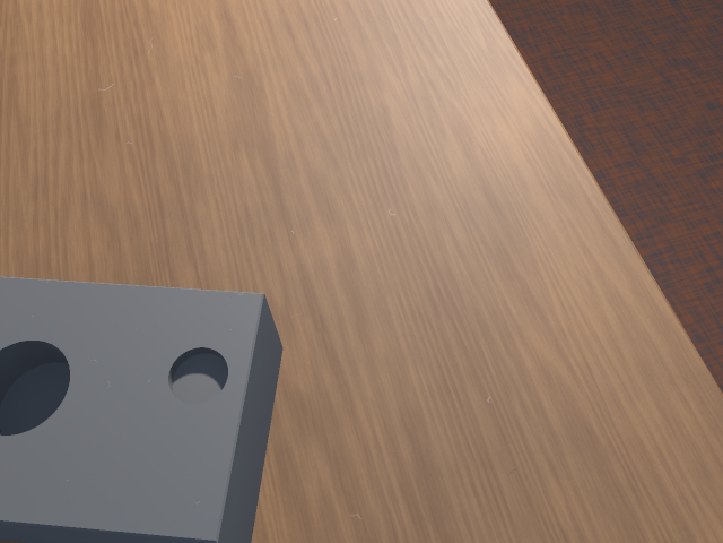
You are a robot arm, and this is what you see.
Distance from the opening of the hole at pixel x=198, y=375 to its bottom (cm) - 0.4 centimetres
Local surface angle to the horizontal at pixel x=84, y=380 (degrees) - 0 deg
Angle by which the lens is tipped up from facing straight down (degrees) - 30 deg
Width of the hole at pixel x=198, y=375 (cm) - 1.6 centimetres
